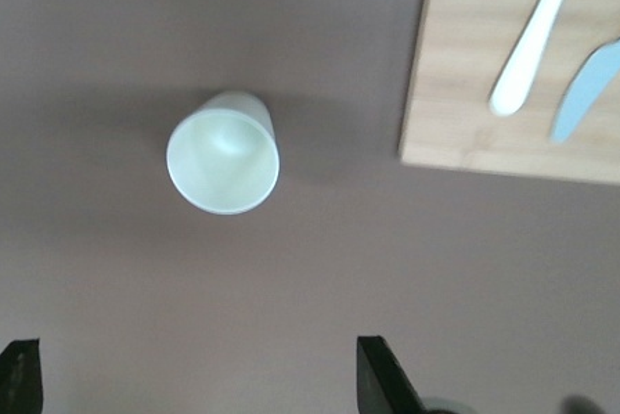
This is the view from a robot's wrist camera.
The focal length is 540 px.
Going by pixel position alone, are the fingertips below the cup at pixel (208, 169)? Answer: Yes.
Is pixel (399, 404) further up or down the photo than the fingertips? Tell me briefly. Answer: Pixel (399, 404) is further down in the photo.
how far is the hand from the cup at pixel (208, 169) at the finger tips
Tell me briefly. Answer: The gap from the gripper tips to the cup at pixel (208, 169) is around 23.9 centimetres.
